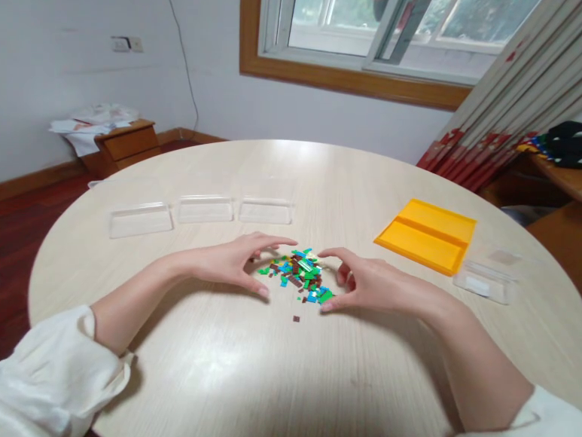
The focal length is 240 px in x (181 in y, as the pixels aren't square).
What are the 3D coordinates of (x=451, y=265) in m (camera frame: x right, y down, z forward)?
(0.246, 0.098, 0.395)

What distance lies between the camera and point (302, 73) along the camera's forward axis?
149.1cm

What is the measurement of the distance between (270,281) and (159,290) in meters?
0.142

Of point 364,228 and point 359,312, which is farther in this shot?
point 364,228

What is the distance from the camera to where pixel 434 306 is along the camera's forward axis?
0.715ft

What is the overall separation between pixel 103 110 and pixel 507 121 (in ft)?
7.169

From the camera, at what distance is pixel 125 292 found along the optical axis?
0.212 metres

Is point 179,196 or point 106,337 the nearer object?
point 106,337

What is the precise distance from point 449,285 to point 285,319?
253 millimetres

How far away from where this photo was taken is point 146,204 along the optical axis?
409 mm

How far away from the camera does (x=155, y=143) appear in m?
1.648

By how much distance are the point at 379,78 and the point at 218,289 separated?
1664 millimetres

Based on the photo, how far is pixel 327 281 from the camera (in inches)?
13.42

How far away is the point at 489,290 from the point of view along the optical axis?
37.1cm

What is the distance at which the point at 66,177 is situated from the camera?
145.1cm

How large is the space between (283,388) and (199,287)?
0.554 feet

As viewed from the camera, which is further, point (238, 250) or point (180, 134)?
point (180, 134)

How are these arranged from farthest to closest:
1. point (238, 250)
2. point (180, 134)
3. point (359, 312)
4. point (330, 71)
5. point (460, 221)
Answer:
1. point (180, 134)
2. point (330, 71)
3. point (460, 221)
4. point (359, 312)
5. point (238, 250)

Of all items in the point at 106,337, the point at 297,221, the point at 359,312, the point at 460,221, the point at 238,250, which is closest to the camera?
the point at 106,337

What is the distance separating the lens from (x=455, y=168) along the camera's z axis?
1626mm

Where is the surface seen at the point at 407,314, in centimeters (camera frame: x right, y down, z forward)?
(10.6, 11.7, 22.6)

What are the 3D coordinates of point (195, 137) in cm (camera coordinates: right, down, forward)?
(-94.5, -104.4, 233.7)

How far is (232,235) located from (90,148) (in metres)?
1.450
